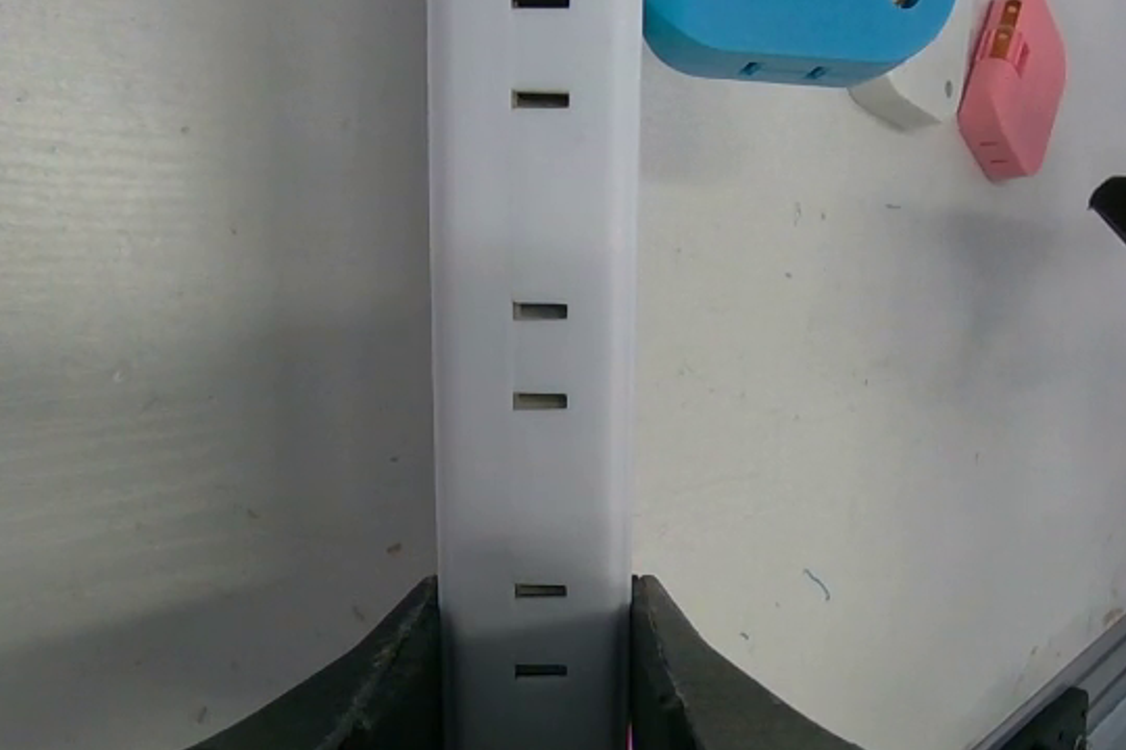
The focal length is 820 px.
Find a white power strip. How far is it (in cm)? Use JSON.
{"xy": [530, 28], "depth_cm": 10.9}
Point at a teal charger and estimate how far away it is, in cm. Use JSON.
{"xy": [745, 13], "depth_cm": 13.7}
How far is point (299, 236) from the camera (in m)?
0.158
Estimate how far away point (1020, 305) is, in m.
0.395
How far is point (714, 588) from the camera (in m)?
0.260
